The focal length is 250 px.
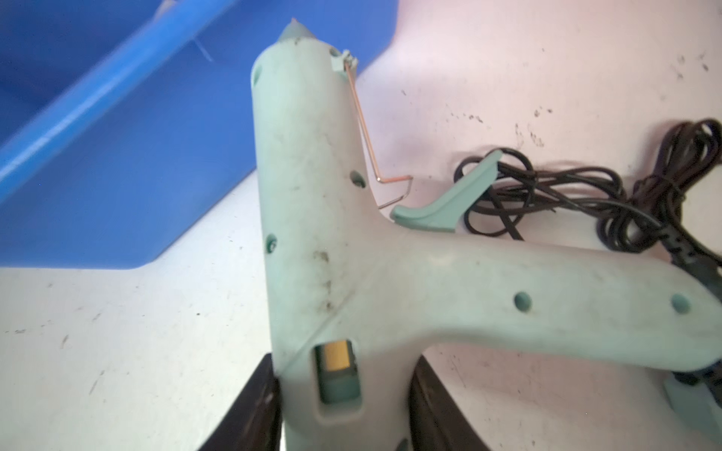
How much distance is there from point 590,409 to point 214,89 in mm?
281

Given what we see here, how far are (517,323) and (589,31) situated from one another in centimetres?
27.1

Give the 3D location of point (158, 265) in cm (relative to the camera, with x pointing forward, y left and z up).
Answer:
(22.8, 17.2, -3.3)

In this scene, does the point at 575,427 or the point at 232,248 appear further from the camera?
the point at 232,248

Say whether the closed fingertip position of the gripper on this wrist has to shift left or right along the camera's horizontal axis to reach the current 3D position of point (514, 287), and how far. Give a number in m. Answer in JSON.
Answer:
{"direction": "right", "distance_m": 0.055}

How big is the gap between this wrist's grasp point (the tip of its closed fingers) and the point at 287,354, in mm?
30

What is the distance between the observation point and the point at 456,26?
24.5 cm

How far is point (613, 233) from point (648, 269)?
0.095 m

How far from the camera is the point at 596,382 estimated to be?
0.467 feet

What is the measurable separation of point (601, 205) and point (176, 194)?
294 mm

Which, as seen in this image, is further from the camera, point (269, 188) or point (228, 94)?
point (228, 94)

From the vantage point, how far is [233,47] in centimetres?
15.1

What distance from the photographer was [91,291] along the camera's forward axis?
23.4 cm

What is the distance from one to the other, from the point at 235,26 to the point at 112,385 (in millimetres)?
263

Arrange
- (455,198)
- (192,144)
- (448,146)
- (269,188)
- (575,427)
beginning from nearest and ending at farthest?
1. (269,188)
2. (455,198)
3. (575,427)
4. (192,144)
5. (448,146)

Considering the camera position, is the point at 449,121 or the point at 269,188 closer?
the point at 269,188

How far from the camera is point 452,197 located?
0.113 m

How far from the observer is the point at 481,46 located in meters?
0.231

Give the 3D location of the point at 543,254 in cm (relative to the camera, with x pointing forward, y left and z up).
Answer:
(9.3, -7.2, -1.0)

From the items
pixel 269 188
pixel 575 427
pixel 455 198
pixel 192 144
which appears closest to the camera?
pixel 269 188

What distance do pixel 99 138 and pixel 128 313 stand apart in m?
0.154

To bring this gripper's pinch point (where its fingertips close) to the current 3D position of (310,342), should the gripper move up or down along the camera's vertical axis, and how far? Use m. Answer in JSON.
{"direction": "up", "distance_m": 0.018}

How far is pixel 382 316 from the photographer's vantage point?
79mm

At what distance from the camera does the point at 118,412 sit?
0.635 ft

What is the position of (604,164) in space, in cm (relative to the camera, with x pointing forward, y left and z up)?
(17.8, -18.1, 4.0)

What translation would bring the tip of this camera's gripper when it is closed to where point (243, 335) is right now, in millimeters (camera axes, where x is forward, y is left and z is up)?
(98, 81, -28)

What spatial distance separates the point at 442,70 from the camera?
0.232 m
